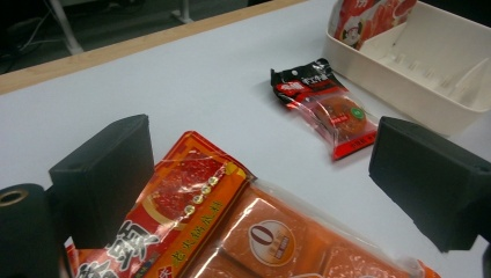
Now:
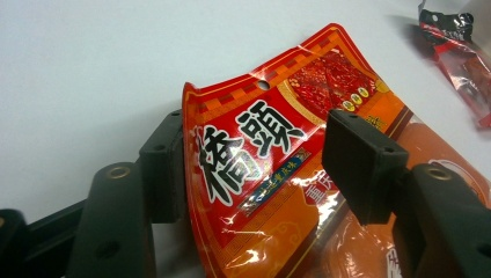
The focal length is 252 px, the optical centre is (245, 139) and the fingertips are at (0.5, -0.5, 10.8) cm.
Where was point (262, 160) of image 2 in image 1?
[123, 272]
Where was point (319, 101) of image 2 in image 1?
[173, 204]
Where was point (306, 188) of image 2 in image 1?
out of view
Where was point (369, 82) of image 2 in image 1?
[220, 168]
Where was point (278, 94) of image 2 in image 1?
[142, 210]
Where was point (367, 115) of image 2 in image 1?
[212, 201]
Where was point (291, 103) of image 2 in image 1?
[151, 214]
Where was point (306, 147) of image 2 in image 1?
[157, 250]
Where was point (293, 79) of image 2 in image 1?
[155, 192]
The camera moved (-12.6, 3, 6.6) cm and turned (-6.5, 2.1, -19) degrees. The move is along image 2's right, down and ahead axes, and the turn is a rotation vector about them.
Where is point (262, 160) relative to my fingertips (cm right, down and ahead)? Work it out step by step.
Same point in image 1: (123, 272)
Lens distortion: small
Corrected for the turn = (123, 272) rotated by (6.5, -2.1, 19) degrees = (85, 194)
Shift in x = 85 - 262 = -177 px
Pixels from centre = 85 - 245 = -160 px
Depth = (focal length * move right - pixels from centre * move ahead) / shift = (252 * (-12.6) - (-160) * 6.6) / (-177) = (-3175.2 - (-1056)) / (-177) = -2119.2 / (-177) = 12.0 cm
Right of the camera = (x - centre x) * depth / focal length = (262 - 245) * 12.0 / 252 = 0.8 cm
Down from the camera = (y - centre y) * depth / focal length = (160 - 139) * 12.0 / 252 = 1.0 cm
Offset = (right, down, depth) - fingertips = (0.8, 1.0, 12.0) - (0.5, -0.5, 10.8) = (0.3, 1.5, 1.2) cm
Would the fingertips close on that exact spot? maybe
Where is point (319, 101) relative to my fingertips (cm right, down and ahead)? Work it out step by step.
Same point in image 1: (173, 204)
Lens distortion: small
Corrected for the turn = (173, 204) rotated by (6.5, -2.1, 19) degrees = (152, 147)
Shift in x = 152 - 319 = -167 px
Pixels from centre = 152 - 245 = -93 px
Depth = (focal length * move right - pixels from centre * move ahead) / shift = (252 * (-12.6) - (-93) * 6.6) / (-167) = (-3175.2 - (-613.8)) / (-167) = -2561.4 / (-167) = 15.3 cm
Right of the camera = (x - centre x) * depth / focal length = (319 - 245) * 15.3 / 252 = 4.5 cm
Down from the camera = (y - centre y) * depth / focal length = (101 - 139) * 15.3 / 252 = -2.3 cm
Offset = (right, down, depth) - fingertips = (4.5, -2.3, 15.3) - (0.5, -0.5, 10.8) = (4.0, -1.8, 4.5) cm
Would the fingertips close on that exact spot? no
